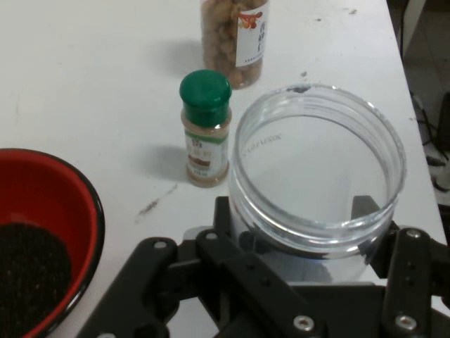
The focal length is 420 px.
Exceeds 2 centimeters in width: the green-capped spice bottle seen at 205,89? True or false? true
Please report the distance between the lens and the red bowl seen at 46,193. Roughly 32 centimeters from the viewpoint.
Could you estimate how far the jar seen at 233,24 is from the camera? Estimated at 38 centimeters.
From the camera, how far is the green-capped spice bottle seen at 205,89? Approximately 29 centimeters.
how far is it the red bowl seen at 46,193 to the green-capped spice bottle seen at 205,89 Roughly 14 centimeters in a straight line.
